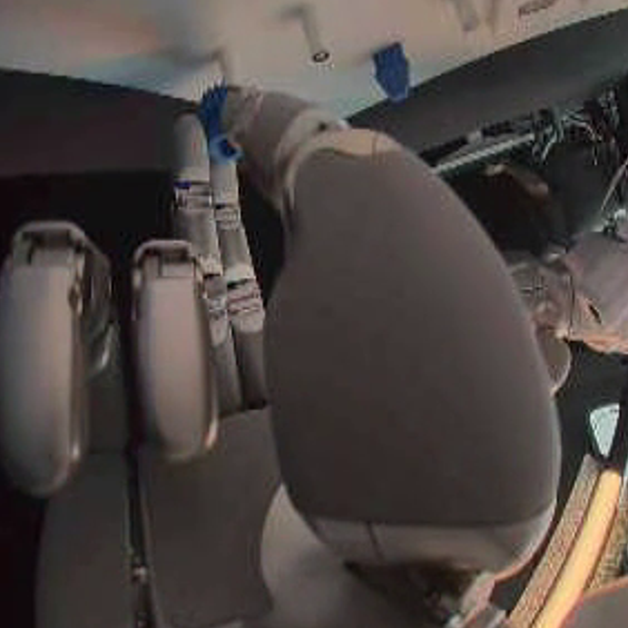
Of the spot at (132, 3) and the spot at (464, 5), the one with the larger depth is the spot at (464, 5).
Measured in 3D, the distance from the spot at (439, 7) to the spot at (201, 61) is 5in.
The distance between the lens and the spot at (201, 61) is 4in.
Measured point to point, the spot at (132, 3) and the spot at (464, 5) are 6in apart.
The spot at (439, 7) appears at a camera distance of 4in.
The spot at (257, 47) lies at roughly 4in from the camera.
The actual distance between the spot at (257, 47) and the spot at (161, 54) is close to 2in.
